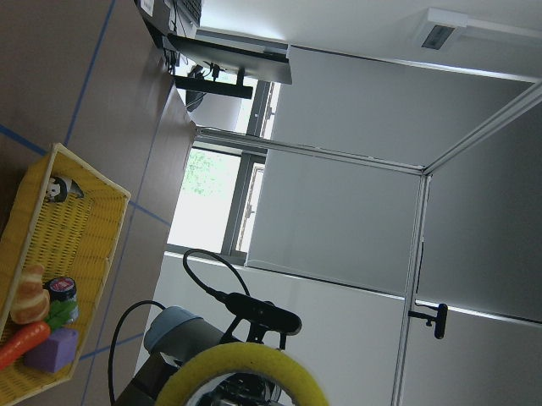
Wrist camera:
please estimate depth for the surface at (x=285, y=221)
2.68 metres
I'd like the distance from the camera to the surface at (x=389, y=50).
2.85 metres
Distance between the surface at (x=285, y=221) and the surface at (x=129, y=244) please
1.67 metres
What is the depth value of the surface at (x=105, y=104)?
0.81 metres
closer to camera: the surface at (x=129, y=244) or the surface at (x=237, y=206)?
the surface at (x=129, y=244)
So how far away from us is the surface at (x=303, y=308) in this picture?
2.52 metres
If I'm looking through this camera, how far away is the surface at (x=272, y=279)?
2.56 metres
